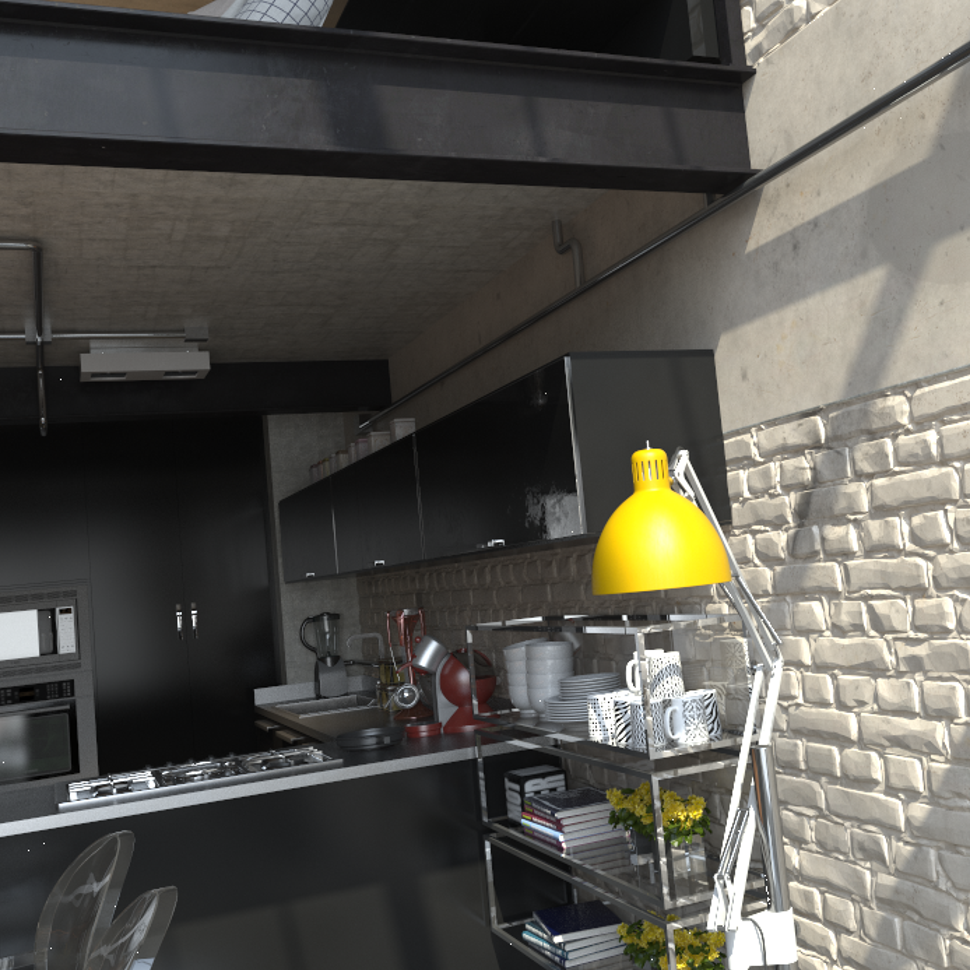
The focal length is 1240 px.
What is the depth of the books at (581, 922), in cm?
348.4
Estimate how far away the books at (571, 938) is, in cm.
348.0
